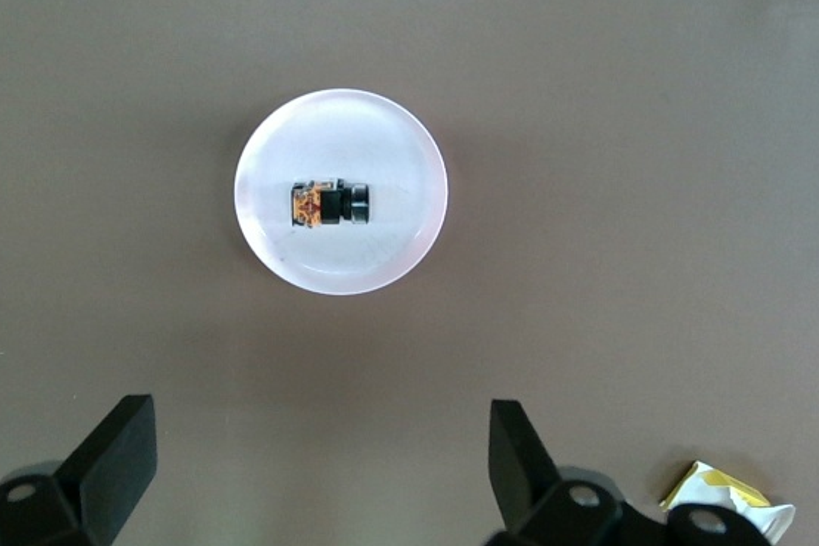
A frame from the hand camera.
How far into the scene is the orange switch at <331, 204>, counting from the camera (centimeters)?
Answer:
47.9 centimeters
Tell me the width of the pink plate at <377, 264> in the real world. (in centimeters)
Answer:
18.4 centimeters
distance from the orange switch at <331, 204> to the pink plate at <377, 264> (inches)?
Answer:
3.2 inches
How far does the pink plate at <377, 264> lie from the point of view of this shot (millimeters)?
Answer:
523 millimeters
